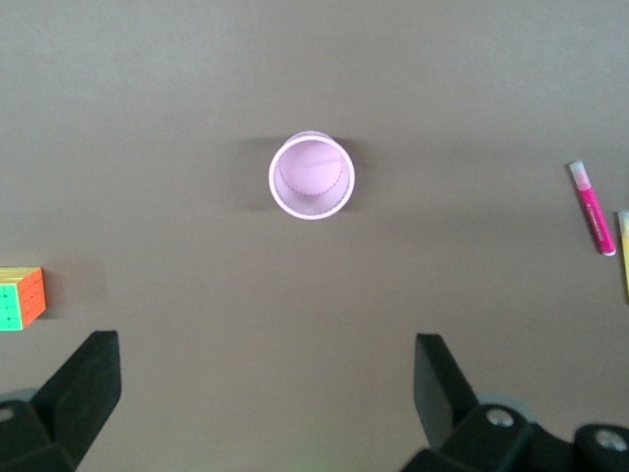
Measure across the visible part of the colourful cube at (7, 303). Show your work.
Actual size ~ 7.8 cm
Edges: (7, 268), (7, 331)
Size in pixels = 331 - 268 = 63 px
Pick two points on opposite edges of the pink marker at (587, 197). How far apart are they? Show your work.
Actual size ~ 13.0 cm
Edges: (574, 161), (609, 254)
Size in pixels = sqrt((609 - 574)**2 + (254 - 161)**2) = 99 px
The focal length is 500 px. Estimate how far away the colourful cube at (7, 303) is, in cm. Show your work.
Depth = focal length * actual size / size in pixels = 500 * 7.8 / 63 = 61.9 cm
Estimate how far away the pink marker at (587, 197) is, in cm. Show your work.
Depth = focal length * actual size / size in pixels = 500 * 13.0 / 99 = 65.7 cm
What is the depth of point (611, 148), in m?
0.622
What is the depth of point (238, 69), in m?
0.606
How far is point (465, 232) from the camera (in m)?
0.640
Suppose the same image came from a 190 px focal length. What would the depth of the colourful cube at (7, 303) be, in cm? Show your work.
Depth = focal length * actual size / size in pixels = 190 * 7.8 / 63 = 23.5 cm
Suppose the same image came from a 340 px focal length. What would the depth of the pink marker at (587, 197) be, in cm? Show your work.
Depth = focal length * actual size / size in pixels = 340 * 13.0 / 99 = 44.6 cm
